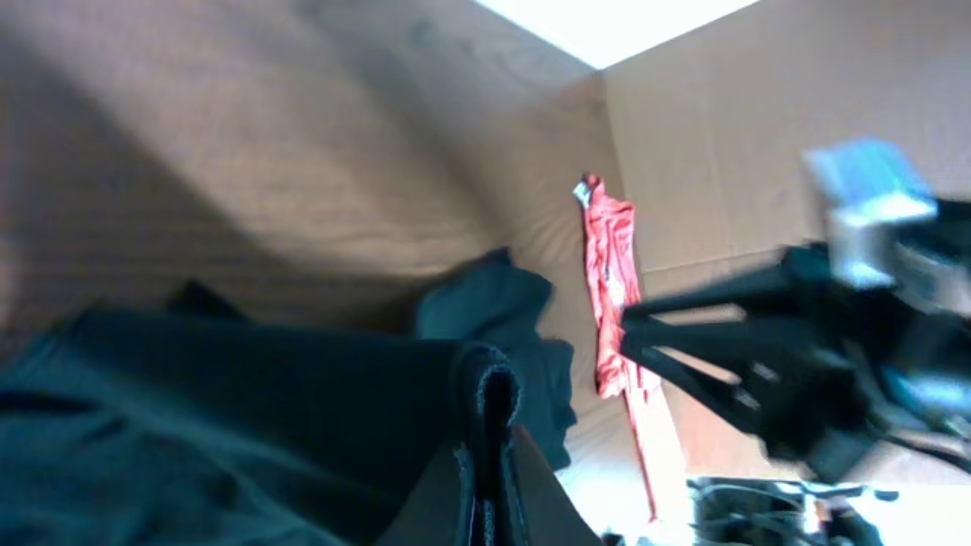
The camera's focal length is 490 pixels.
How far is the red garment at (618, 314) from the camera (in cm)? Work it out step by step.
Actual size: about 58.1 cm
Endpoints: (591, 174), (658, 517)
Size in the image = sqrt((658 - 591)^2 + (517 - 174)^2) = 349 px
Distance from the camera = focal length * actual size / size in the image = 490 * 58.1 / 349 = 81.6 cm
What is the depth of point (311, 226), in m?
0.375
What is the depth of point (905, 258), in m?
0.169
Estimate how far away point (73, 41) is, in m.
0.270
